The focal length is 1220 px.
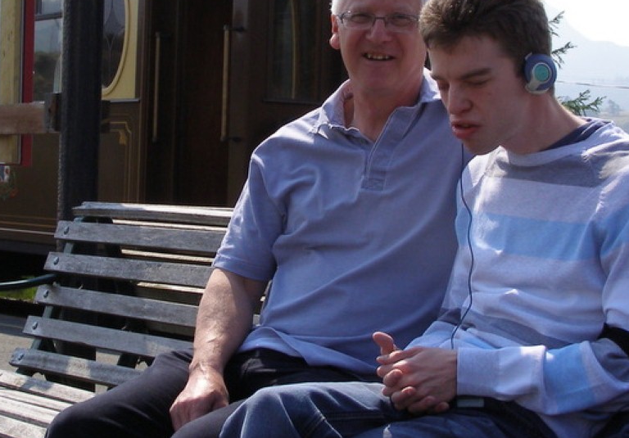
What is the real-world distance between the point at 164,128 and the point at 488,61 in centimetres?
723

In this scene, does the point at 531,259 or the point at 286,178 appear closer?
the point at 531,259

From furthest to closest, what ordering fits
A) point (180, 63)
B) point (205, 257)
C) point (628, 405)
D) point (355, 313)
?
point (180, 63)
point (205, 257)
point (355, 313)
point (628, 405)

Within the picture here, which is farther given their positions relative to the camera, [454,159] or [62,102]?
[62,102]

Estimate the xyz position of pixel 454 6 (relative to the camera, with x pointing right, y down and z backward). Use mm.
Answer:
(293, -445, -2535)

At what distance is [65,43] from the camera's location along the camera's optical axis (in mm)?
5051

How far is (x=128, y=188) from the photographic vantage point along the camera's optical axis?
9.47m

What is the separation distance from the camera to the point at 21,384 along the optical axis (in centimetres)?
440

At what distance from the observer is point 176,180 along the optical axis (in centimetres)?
964

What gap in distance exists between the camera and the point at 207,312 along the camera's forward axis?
3194mm

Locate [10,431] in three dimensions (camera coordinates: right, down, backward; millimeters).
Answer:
(-853, 598, -3467)

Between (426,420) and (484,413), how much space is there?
0.12m

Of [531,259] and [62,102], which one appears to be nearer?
[531,259]

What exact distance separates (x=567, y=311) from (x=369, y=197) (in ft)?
2.40

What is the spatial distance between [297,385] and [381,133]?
33.0 inches

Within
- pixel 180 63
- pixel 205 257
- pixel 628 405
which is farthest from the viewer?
pixel 180 63

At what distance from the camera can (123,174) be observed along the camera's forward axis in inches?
373

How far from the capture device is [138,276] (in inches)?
164

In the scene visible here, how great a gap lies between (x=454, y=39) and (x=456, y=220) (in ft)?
1.60

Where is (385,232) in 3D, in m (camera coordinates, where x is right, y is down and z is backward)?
(0.17, 0.03, -2.99)

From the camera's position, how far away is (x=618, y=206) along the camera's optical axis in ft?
7.88

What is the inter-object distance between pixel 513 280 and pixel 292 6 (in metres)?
6.57

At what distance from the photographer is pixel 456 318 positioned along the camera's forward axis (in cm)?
272
